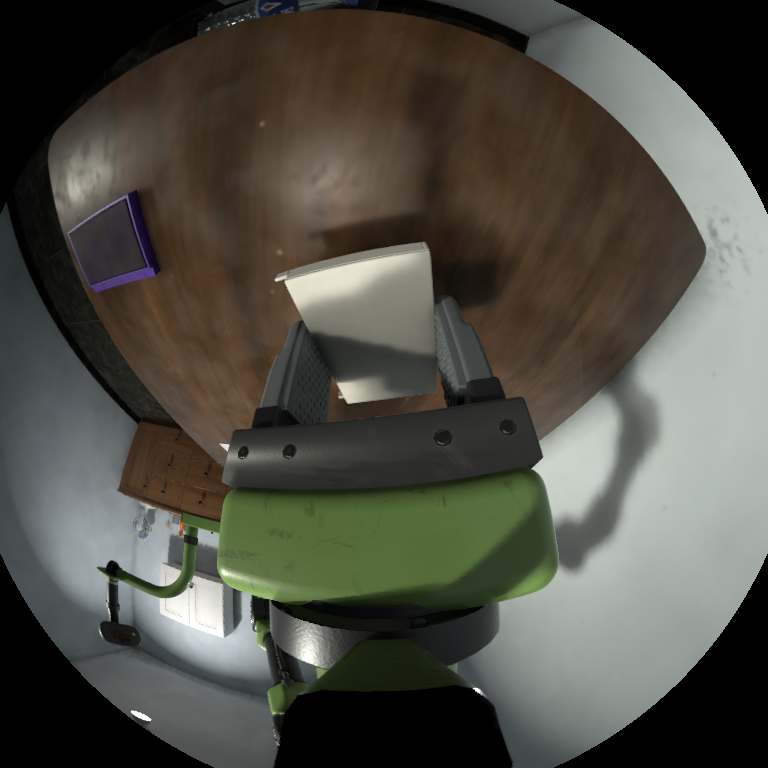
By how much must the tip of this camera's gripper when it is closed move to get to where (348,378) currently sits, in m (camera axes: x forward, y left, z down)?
(0.016, 0.017, 0.022)

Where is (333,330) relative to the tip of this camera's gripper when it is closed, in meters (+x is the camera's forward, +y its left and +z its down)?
(-0.014, 0.020, 0.000)

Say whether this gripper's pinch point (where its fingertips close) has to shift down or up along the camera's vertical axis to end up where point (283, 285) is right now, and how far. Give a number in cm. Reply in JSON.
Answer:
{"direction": "up", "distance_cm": 3.7}

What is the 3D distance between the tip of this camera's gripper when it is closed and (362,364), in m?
0.02

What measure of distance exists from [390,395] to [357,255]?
0.299 ft

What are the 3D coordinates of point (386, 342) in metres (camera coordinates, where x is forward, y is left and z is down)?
(0.123, -0.001, -0.020)

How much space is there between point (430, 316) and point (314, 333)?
5.5 cm

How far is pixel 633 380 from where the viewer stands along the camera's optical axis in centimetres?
21.2

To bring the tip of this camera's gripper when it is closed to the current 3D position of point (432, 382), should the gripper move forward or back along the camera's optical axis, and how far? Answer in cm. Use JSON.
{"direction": "forward", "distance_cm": 2.2}

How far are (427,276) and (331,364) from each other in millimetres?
69

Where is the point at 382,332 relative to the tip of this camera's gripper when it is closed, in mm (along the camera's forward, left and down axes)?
(-11, -3, 1)

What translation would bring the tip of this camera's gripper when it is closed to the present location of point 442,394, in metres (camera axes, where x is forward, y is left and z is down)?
(0.120, -0.062, 0.036)

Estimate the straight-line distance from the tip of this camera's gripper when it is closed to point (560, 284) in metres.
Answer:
0.14

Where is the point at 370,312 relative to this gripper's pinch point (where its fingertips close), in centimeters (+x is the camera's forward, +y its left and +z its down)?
(-2.1, 0.2, -0.6)

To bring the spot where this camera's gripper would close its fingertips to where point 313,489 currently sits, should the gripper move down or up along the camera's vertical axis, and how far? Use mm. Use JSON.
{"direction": "down", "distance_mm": 54}

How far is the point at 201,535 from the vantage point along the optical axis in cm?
170.4

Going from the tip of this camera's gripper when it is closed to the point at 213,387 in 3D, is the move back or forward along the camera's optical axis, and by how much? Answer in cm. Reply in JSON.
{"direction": "forward", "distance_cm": 9.6}

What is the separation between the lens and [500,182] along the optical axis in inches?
3.67

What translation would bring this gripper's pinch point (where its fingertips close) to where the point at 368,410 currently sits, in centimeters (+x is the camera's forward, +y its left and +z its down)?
(13.9, 1.3, 5.3)

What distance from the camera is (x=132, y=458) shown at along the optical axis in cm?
150.0
